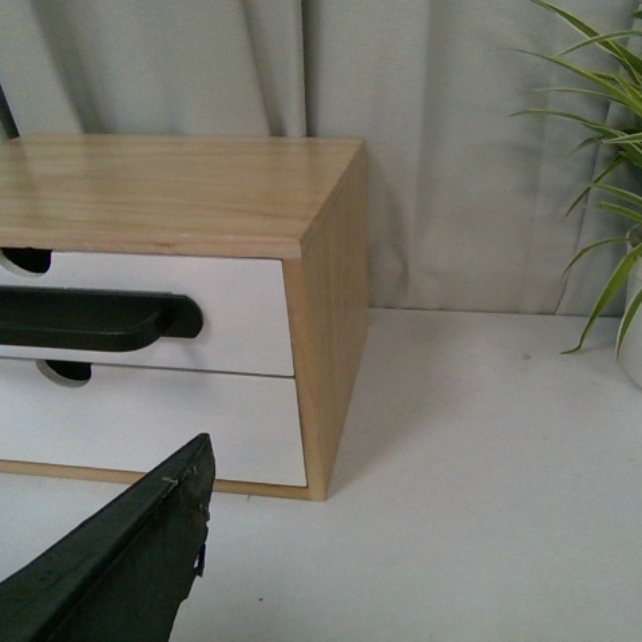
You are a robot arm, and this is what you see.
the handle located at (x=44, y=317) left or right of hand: left
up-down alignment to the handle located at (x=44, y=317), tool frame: 7.6 cm down
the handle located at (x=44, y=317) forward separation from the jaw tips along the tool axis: 18.6 cm
